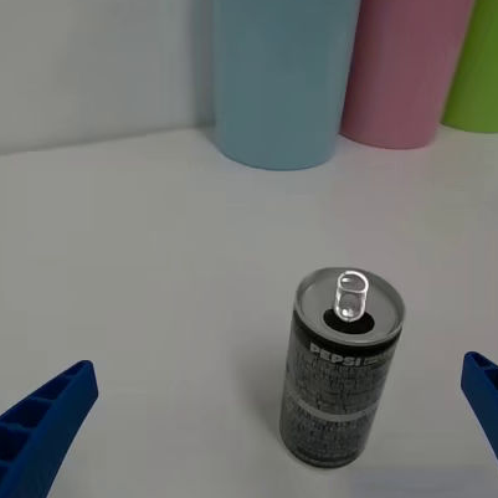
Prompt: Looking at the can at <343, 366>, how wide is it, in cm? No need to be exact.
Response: 5 cm

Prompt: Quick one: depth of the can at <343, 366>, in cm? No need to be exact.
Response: 22 cm

